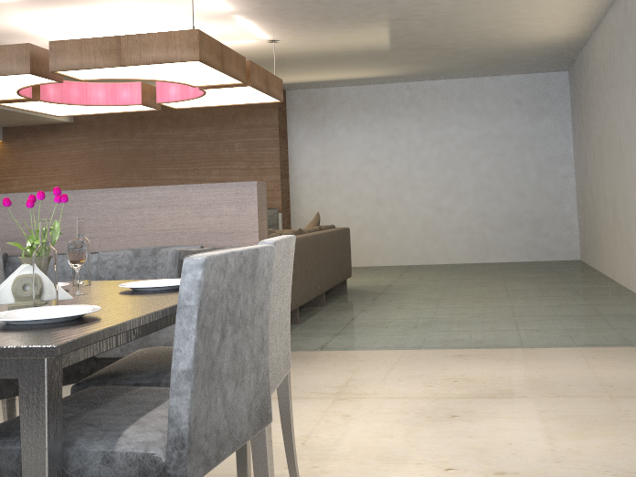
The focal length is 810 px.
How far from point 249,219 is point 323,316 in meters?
1.66

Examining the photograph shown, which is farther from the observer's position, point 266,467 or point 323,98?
point 323,98

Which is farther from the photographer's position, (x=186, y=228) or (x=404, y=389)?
(x=186, y=228)

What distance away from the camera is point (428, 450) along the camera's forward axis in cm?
282

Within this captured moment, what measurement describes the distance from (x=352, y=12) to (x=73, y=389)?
5.41 meters

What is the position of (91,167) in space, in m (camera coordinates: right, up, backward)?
(-3.16, 1.00, -11.37)

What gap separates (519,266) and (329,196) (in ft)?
9.13

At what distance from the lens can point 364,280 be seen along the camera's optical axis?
9162 millimetres

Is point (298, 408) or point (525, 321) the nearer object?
point (298, 408)

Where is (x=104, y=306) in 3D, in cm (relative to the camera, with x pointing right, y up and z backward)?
(-47, -15, -184)

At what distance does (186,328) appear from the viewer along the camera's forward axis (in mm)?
1395

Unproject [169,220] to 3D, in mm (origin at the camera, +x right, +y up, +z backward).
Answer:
(-901, 112, -4957)

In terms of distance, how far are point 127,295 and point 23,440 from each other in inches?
28.8

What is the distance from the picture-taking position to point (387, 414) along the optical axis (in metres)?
3.31

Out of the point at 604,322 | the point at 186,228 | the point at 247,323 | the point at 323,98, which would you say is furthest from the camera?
the point at 323,98

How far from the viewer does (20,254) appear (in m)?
5.06

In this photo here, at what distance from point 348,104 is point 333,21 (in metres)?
4.00

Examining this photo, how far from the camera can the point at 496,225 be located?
425 inches

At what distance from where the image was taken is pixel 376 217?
36.4 feet

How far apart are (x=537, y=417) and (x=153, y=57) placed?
148 inches

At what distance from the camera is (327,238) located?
6944 mm

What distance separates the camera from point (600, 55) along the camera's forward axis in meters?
7.71

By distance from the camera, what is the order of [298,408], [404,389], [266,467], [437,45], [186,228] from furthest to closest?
[437,45] → [186,228] → [404,389] → [298,408] → [266,467]
